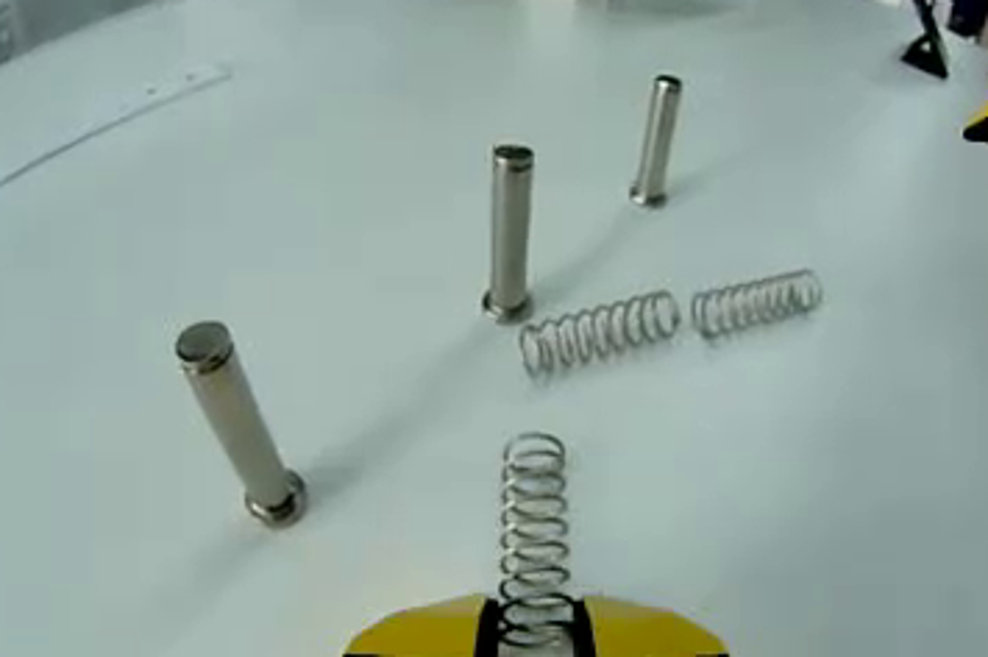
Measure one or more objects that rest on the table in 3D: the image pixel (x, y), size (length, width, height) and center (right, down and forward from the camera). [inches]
metal pin: [207, 354]; [0.6, 0.4, 2.3]; [-2.2, 1.0, 4.8] in

